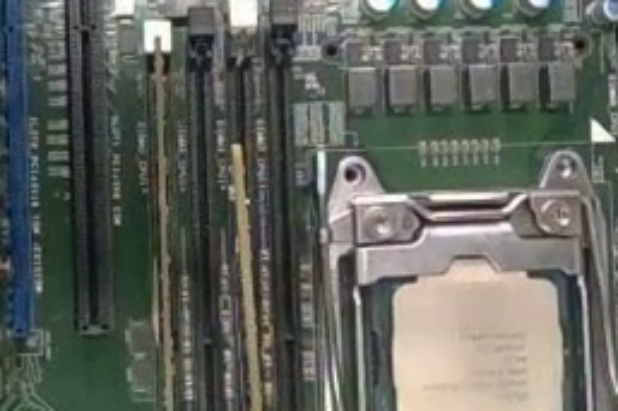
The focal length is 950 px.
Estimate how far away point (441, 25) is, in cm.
24.8
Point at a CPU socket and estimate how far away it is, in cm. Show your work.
Location: (477, 404)
Edge pixels: (325, 354), (611, 347)
Size in pixels = sqrt((611 - 325)^2 + (354 - 347)^2) = 286 px
True size: about 7.4 cm
Distance = focal length * true size / size in pixels = 950 * 7.4 / 286 = 24.6 cm
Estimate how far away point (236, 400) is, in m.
0.24
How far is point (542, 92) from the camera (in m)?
0.25
